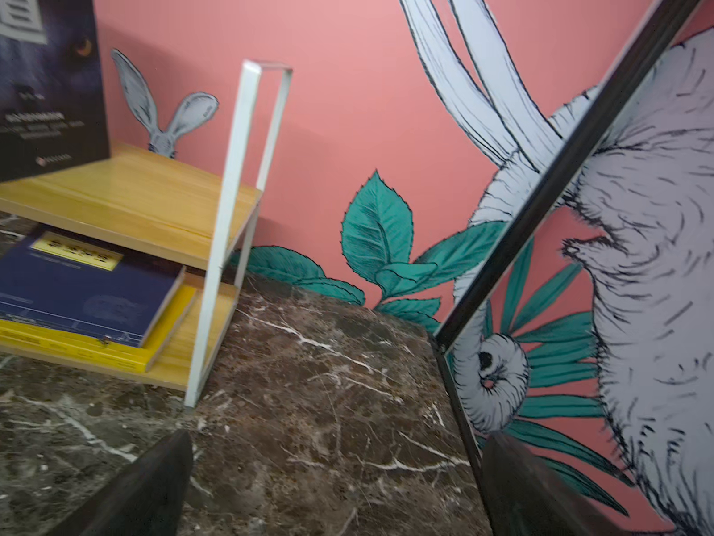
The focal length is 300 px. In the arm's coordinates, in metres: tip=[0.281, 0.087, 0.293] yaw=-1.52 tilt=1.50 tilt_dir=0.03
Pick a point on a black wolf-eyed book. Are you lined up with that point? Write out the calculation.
Black wolf-eyed book: at (12, 93)
Where the gripper would land if lowered straight down: below the image
Offset right in the image ≈ -0.278 m
Offset up in the image ≈ 0.233 m
Image right, in the arm's axes = (cos(yaw), sin(yaw)) = (cos(-1.52), sin(-1.52)) = (0.051, -0.999)
Image up, in the arm's axes = (-sin(yaw), cos(yaw)) = (0.999, 0.051)
Move = offset right × image right + offset up × image up = -0.278 × (0.051, -0.999) + 0.233 × (0.999, 0.051) = (0.219, 0.290) m
Goal = tip + move = (0.281, 0.087) + (0.219, 0.290) = (0.500, 0.377) m
Length of the move = √(0.219² + 0.290²) = 0.363 m
Lined up (within 0.02 m)? 0.363 ≥ 0.02, so no
